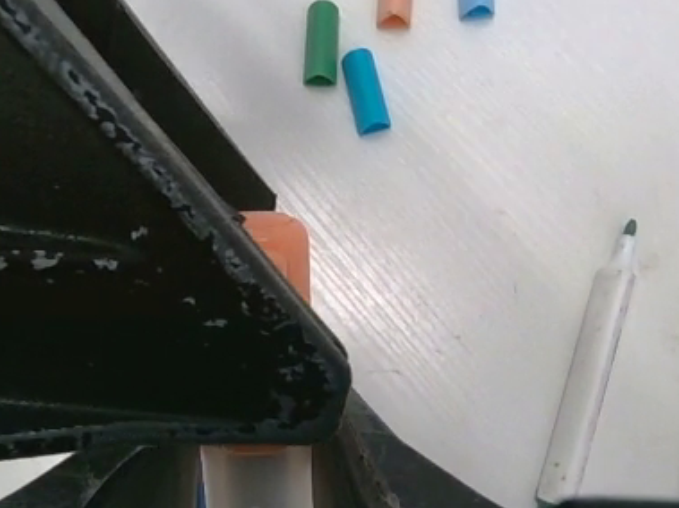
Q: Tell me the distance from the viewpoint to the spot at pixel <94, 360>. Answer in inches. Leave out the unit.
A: 3.1
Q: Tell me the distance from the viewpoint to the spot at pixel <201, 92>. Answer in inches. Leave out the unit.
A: 10.9
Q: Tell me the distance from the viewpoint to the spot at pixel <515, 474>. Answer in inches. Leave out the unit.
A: 10.1
